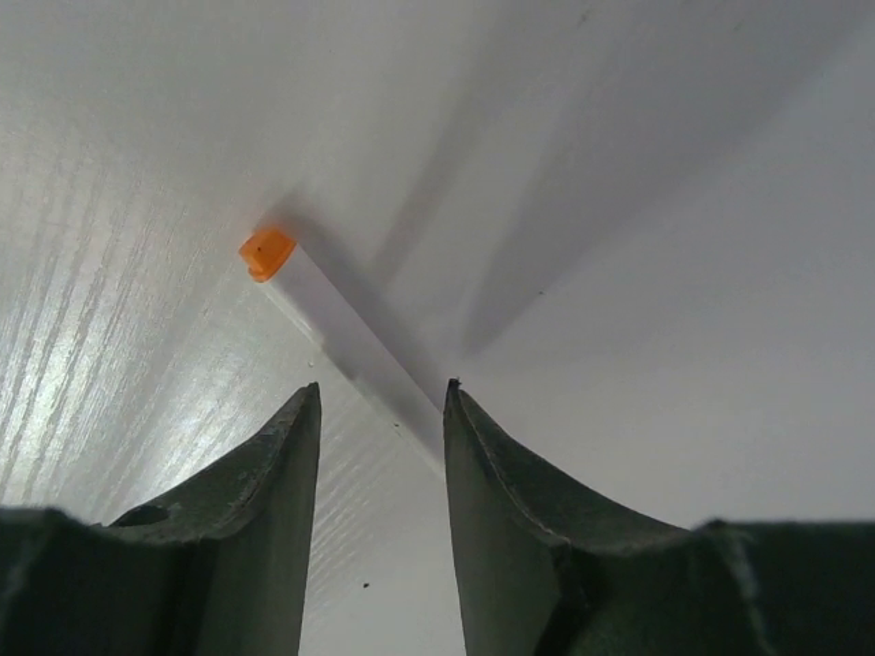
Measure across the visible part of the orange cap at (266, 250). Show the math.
True span: about 1.2 cm
Opposite edges: (249, 270), (283, 231)
Span in pixels = sqrt((283 - 249)^2 + (270 - 231)^2) = 52 px
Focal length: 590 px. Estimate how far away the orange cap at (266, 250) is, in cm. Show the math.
Distance from the camera = focal length * true span / span in pixels = 590 * 1.2 / 52 = 13.6 cm
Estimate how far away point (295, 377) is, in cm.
16.0
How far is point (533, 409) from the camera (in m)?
0.169
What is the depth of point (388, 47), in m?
0.111
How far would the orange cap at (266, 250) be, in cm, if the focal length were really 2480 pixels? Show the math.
Distance from the camera = focal length * true span / span in pixels = 2480 * 1.2 / 52 = 57.2 cm
